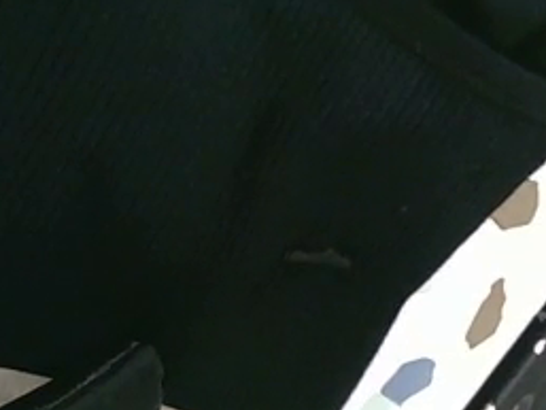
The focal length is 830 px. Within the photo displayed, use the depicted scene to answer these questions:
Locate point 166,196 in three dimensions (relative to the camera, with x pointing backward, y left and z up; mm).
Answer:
(-138, 16, 1)

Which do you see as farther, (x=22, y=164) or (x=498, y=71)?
(x=498, y=71)

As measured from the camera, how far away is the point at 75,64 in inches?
4.91

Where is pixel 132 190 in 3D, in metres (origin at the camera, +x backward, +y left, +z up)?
(-0.135, 0.021, 0.002)

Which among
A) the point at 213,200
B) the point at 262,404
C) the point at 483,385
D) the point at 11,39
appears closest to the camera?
the point at 11,39

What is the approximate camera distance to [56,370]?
142mm

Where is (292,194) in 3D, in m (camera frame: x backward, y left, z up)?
(-0.148, -0.004, 0.002)

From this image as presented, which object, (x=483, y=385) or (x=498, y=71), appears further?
(x=483, y=385)

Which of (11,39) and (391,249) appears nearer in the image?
(11,39)

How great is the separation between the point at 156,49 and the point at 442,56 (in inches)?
1.97

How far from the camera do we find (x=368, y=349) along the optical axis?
0.561 ft

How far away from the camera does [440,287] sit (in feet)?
0.62

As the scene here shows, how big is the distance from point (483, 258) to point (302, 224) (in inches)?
2.47

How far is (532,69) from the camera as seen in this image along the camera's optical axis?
0.16 meters

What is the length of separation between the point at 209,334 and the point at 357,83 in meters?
0.05

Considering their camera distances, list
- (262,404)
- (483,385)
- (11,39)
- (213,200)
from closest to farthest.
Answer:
1. (11,39)
2. (213,200)
3. (262,404)
4. (483,385)

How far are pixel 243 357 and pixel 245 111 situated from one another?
0.05m

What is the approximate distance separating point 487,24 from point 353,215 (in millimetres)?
46

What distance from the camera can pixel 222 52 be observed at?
133 mm

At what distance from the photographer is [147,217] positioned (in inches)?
5.42

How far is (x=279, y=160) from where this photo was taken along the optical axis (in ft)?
0.47

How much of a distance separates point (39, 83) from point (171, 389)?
0.06 metres

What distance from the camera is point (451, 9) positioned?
15.2 centimetres
